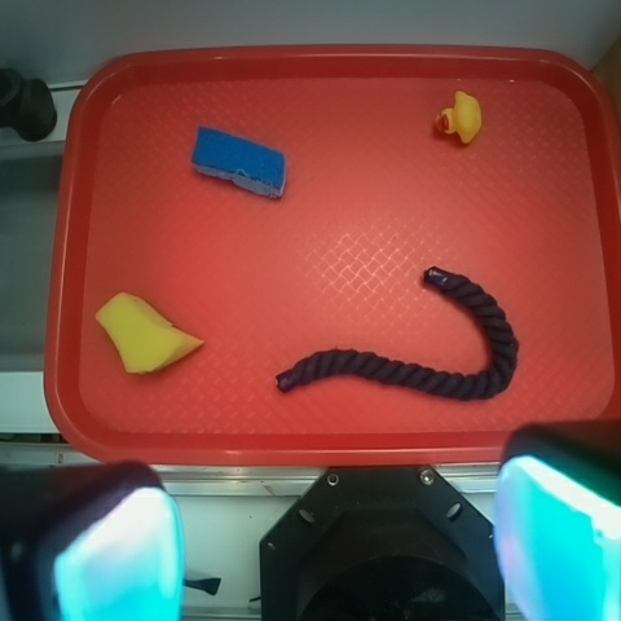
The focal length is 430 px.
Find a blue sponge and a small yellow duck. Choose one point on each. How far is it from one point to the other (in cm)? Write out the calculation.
Blue sponge: at (238, 159), depth ≈ 28.4 cm
Small yellow duck: at (459, 118), depth ≈ 29.3 cm
Gap across the image ≈ 15.5 cm
Depth gap = 29.3 − 28.4 = 0.9 cm
Distance = √(gap across the image² + depth gap²) = √(15.5² + 0.9²) = 15.5 cm
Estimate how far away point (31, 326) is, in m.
0.299
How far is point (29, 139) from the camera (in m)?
0.310
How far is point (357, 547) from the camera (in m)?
0.207
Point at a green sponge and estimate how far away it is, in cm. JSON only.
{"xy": [145, 337], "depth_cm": 26.1}
